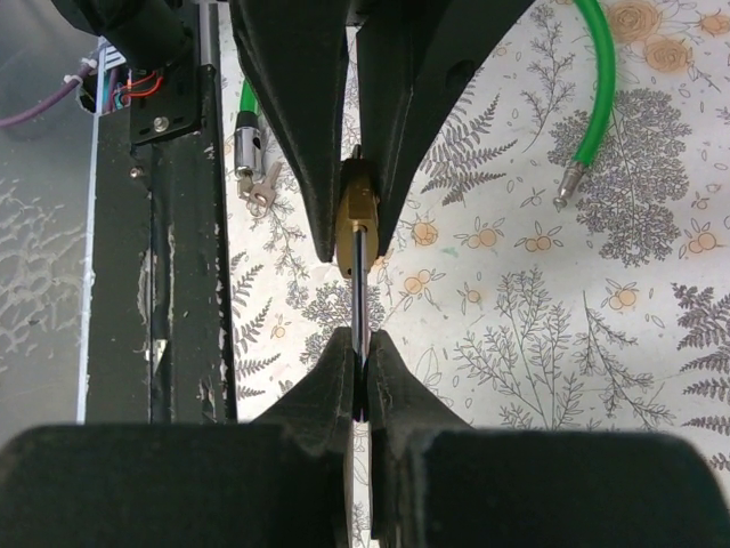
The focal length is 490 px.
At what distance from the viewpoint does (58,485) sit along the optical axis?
0.032 metres

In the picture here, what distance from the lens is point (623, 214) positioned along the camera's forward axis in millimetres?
320

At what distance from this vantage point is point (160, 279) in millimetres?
399

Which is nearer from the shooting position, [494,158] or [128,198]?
[494,158]

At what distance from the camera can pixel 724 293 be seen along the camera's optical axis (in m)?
0.290

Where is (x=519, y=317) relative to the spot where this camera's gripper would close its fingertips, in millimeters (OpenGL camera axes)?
(100, -8, -168)

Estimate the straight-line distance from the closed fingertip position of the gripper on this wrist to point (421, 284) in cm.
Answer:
19.7

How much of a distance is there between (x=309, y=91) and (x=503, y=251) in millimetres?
244

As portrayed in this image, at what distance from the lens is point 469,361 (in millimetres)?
317

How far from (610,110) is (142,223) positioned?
1.230ft

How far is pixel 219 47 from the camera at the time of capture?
1.539 feet

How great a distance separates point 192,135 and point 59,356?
0.217 meters

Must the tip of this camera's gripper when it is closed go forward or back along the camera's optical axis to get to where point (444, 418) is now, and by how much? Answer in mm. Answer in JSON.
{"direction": "back", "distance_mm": 64}

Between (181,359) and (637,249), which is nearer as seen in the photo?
(637,249)

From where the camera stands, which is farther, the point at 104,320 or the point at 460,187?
the point at 104,320

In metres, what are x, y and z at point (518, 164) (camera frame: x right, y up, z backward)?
(0.109, 0.077, -0.351)

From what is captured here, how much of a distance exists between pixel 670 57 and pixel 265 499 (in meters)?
0.419

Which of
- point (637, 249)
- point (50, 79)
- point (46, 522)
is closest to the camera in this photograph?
point (46, 522)

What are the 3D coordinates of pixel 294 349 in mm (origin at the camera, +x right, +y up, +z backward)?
(-50, -54, -351)

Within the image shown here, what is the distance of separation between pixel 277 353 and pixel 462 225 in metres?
0.160

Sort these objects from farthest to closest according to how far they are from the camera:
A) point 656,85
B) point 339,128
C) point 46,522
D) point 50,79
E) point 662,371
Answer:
point 50,79 → point 656,85 → point 662,371 → point 339,128 → point 46,522

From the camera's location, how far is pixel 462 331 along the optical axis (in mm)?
324

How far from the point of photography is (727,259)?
29.5 centimetres

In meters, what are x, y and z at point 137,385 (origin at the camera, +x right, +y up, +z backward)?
(-0.172, -0.084, -0.371)

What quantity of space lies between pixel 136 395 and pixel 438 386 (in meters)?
0.226

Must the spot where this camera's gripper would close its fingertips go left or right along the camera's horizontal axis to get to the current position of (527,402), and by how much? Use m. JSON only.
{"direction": "right", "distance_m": 0.100}

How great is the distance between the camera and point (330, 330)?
0.349 m
